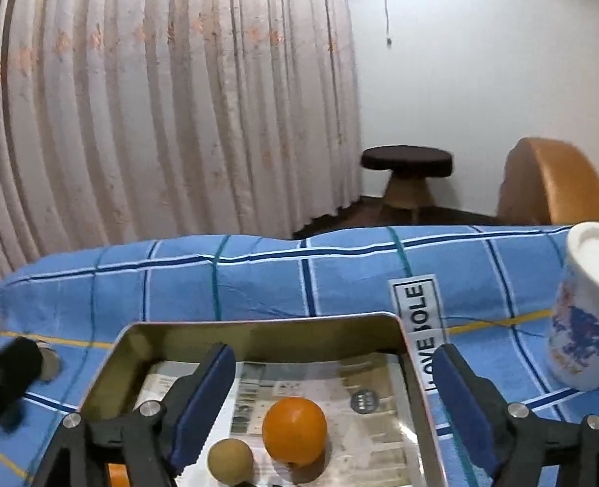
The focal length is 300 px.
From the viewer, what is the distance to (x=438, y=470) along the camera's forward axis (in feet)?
0.29

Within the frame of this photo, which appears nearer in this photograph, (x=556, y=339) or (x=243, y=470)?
(x=243, y=470)

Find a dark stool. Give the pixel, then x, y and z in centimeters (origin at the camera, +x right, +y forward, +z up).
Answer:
[407,174], at (66.6, 176.3, 44.3)

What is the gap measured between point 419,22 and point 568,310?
7.858ft

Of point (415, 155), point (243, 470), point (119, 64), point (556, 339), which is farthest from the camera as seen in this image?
point (415, 155)

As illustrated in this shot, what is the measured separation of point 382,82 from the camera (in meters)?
2.05

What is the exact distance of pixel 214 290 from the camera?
0.24 m

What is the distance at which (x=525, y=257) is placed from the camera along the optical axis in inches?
8.12

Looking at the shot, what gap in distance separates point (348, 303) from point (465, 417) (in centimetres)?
14.9

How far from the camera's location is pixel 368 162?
1.79m

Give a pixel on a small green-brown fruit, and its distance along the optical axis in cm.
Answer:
(231, 462), 12.1 cm

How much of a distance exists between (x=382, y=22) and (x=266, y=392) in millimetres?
2516

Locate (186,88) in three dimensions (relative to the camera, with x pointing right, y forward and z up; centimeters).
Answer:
(-50.0, 111.2, 67.0)

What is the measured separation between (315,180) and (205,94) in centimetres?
101.7

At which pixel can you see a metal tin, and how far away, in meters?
(260, 333), 0.195 meters

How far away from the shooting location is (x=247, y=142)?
4.679ft

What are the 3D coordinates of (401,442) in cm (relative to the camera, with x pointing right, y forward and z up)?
(5.6, 13.8, -11.3)

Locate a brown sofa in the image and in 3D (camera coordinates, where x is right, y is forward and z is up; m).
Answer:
[555, 183], at (0.855, 0.736, 0.227)

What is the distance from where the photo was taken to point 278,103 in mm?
1560

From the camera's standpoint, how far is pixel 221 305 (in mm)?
234

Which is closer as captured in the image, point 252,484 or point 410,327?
point 252,484
